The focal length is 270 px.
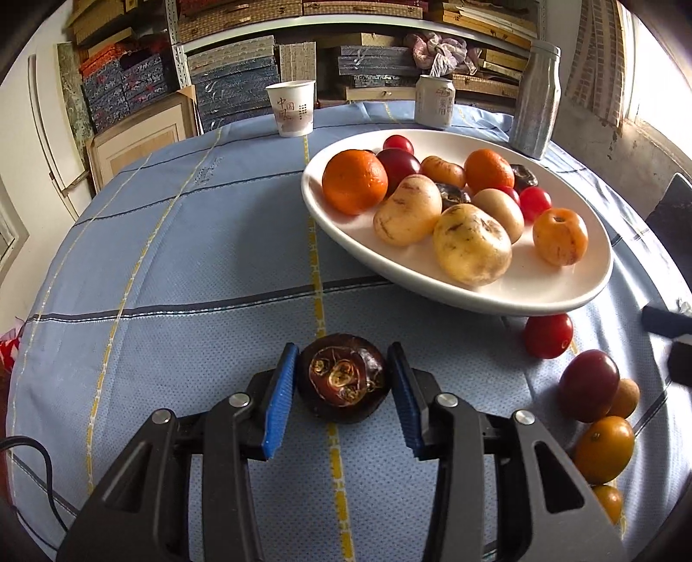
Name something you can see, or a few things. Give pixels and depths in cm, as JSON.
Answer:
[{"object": "light blue striped tablecloth", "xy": [195, 260], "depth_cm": 18.1}, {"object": "dark brown wrinkled round fruit", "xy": [343, 383], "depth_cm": 9.9}, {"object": "white oval ceramic plate", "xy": [562, 294], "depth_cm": 12.2}]

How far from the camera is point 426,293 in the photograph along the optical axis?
110mm

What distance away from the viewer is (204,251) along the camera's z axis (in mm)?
187

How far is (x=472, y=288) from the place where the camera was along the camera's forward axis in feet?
0.426

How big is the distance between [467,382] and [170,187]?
36.8 centimetres

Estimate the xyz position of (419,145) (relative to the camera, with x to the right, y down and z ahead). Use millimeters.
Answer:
(86, -155, 256)

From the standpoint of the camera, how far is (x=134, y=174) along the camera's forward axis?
13.23 inches

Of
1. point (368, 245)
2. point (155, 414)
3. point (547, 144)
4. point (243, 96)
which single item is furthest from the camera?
point (243, 96)

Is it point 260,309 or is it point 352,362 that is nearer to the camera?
point 352,362

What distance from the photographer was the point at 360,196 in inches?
6.44

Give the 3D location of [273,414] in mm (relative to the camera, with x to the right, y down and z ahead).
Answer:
(-21, 41, 75)

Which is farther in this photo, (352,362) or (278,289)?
(278,289)

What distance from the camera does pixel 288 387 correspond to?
0.096m

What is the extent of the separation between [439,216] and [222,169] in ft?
0.901

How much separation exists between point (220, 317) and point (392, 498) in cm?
13.4

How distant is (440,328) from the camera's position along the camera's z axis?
137mm

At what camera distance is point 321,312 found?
0.484 ft

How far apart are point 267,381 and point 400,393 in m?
0.049
